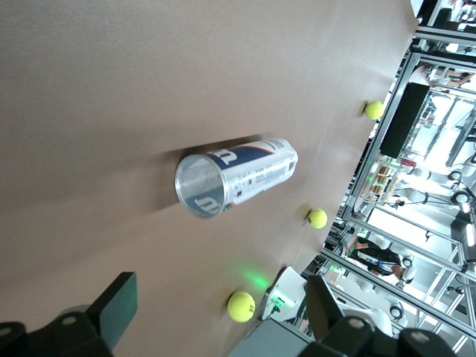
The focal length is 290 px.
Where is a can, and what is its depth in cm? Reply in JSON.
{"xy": [235, 177], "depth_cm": 33.6}
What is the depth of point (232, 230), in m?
0.541
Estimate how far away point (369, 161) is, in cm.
202.6
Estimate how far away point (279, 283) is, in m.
1.000
